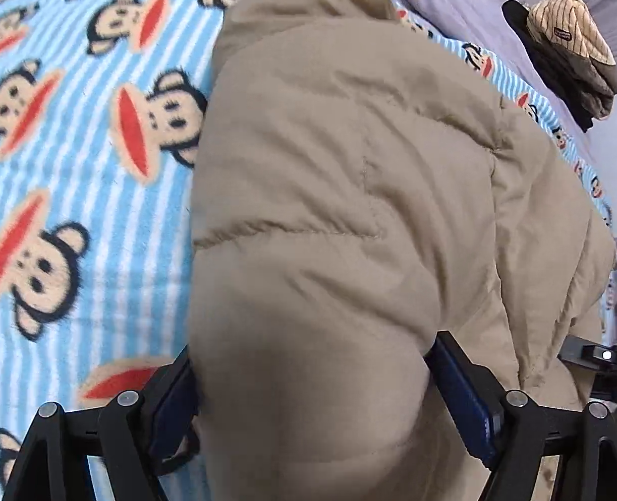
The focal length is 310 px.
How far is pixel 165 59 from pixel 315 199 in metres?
0.183

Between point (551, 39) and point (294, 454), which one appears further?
point (551, 39)

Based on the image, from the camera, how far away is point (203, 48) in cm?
19.4

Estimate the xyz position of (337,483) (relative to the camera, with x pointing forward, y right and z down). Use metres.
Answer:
(0.078, 0.008, 0.074)

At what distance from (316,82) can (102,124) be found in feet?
0.467

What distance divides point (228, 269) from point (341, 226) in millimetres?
38

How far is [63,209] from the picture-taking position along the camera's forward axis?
0.460 feet

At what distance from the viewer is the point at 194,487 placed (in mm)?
139

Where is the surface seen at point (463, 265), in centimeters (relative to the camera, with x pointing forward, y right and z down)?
(11.5, 6.2, 0.6)

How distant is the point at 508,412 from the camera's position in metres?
0.061

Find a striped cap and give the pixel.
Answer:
[571,47]

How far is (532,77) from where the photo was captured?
481mm

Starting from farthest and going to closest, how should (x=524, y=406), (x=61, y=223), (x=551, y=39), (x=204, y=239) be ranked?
(x=551, y=39)
(x=61, y=223)
(x=204, y=239)
(x=524, y=406)

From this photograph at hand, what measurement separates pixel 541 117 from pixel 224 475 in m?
0.670

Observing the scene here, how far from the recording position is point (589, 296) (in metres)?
0.131

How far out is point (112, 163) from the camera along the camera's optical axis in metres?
0.157

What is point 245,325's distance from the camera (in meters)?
0.091

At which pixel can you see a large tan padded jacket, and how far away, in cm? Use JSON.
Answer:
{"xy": [370, 188], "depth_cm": 10.2}
